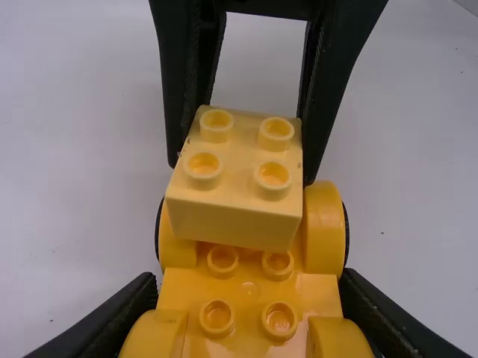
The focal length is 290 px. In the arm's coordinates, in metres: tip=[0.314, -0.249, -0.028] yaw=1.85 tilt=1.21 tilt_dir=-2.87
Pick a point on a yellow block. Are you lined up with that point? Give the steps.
Yellow block: pixel (234, 190)
Where the gripper would land, going straight down: (246, 287)
Gap right in the image: about -0.002 m
Gap up in the image: about 0.006 m
Image right, in the arm's axes = (cos(yaw), sin(yaw)) = (cos(1.85), sin(1.85)) = (-0.276, 0.961)
Image up, in the arm's axes = (-sin(yaw), cos(yaw)) = (-0.961, -0.276)
Move = gap right * image right + gap up * image up = -0.002 * (-0.276, 0.961) + 0.006 * (-0.961, -0.276) = (-0.005, -0.004) m
Goal = tip + move = (0.314, -0.249) + (-0.005, -0.004) = (0.309, -0.253) m
Length of the move = sqrt((-0.005)^2 + (-0.004)^2) = 0.006 m
Lined up (within 0.02 m)? 0.006 < 0.02, so yes
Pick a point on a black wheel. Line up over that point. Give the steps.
Black wheel: pixel (158, 218)
Where the gripper would land, going straight down: (246, 287)
Gap right in the image: about -0.029 m
Gap up in the image: about 0.017 m
Image right, in the arm's axes = (cos(yaw), sin(yaw)) = (cos(1.85), sin(1.85)) = (-0.276, 0.961)
Image up, in the arm's axes = (-sin(yaw), cos(yaw)) = (-0.961, -0.276)
Move = gap right * image right + gap up * image up = -0.029 * (-0.276, 0.961) + 0.017 * (-0.961, -0.276) = (-0.008, -0.033) m
Goal = tip + move = (0.314, -0.249) + (-0.008, -0.033) = (0.306, -0.282) m
Length of the move = sqrt((-0.008)^2 + (-0.033)^2) = 0.034 m
Lined up to begin with (within 0.02 m)? 0.034 >= 0.02, so no
